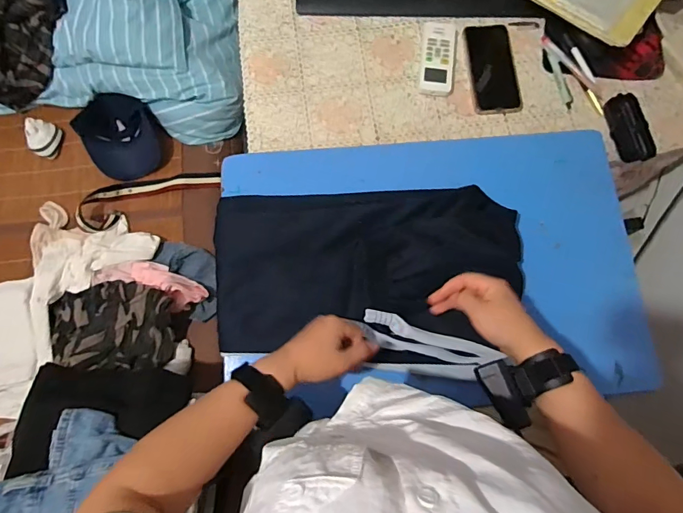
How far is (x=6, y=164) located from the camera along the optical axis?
1053 millimetres

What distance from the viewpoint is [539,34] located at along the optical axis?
740 mm

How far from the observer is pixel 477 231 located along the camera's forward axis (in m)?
0.60

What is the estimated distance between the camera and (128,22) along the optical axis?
930 mm

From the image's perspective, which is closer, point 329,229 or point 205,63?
point 329,229

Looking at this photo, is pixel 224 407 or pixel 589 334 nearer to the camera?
pixel 224 407

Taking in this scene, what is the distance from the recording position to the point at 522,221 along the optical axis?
2.144 ft

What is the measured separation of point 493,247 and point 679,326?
63.5 centimetres

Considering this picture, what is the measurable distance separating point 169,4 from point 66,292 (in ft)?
2.25

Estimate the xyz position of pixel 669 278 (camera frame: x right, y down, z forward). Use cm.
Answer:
(72.5, 4.8, 93.8)

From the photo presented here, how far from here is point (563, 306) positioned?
0.62 meters

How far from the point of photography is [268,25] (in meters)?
0.74

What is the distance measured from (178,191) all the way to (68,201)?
26.6 centimetres

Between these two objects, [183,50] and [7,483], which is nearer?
[7,483]

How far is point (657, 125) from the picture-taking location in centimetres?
73.6

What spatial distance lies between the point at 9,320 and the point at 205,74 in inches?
27.29

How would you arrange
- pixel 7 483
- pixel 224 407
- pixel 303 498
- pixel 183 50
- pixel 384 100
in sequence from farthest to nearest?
pixel 183 50
pixel 384 100
pixel 7 483
pixel 224 407
pixel 303 498

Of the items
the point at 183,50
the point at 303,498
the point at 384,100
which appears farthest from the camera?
the point at 183,50

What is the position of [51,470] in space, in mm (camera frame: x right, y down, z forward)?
(-388, 287, 569)

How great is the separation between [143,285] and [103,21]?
1.945 feet

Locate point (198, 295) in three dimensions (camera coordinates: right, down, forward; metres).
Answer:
(-0.307, 0.083, 0.909)

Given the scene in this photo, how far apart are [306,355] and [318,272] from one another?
17.0cm

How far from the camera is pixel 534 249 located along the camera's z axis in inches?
25.17
